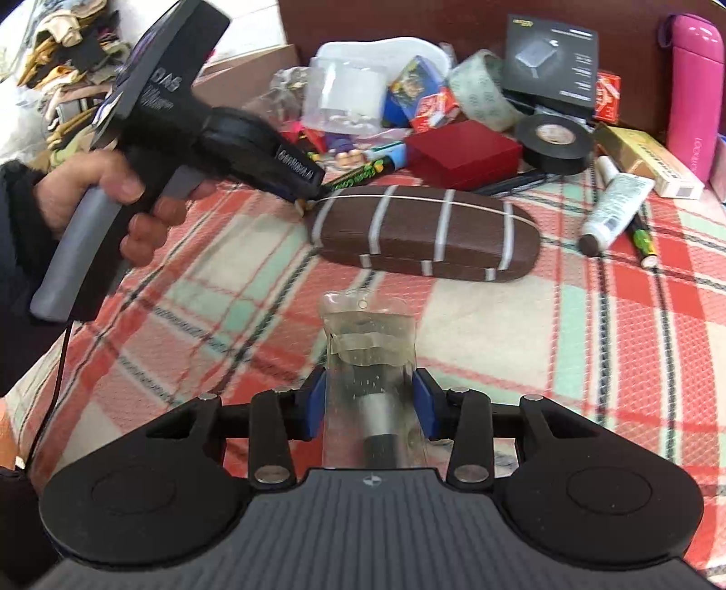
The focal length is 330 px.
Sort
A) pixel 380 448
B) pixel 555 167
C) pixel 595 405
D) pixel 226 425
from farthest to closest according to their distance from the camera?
1. pixel 555 167
2. pixel 595 405
3. pixel 380 448
4. pixel 226 425

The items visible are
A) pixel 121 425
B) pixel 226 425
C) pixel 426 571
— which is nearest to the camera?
pixel 426 571

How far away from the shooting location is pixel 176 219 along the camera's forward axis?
17.1 cm

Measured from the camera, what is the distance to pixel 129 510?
0.037m

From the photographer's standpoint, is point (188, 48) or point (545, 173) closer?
point (188, 48)

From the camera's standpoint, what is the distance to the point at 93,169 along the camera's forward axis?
0.124m

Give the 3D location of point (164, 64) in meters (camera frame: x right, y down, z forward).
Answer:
(-0.103, -0.113, 0.115)

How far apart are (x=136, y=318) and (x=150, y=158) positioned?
0.146m

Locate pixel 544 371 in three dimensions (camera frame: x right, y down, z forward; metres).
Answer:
(0.090, 0.041, 0.160)

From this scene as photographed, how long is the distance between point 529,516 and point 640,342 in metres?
0.179

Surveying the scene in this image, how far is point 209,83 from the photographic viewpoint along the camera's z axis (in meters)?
0.303

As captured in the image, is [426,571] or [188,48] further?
[188,48]

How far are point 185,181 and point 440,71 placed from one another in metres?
0.301

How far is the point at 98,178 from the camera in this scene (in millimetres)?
128

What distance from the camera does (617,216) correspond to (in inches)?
7.90

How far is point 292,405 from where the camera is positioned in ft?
0.299

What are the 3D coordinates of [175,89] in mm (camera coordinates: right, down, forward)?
(-99, -102, 126)

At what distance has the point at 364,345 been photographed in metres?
0.135

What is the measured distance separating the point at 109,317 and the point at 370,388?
0.257m

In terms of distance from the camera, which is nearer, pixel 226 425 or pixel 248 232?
pixel 226 425

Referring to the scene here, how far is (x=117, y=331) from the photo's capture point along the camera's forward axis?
220 mm

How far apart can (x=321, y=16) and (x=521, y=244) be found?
1.437 feet

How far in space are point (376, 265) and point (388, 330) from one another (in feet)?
0.274
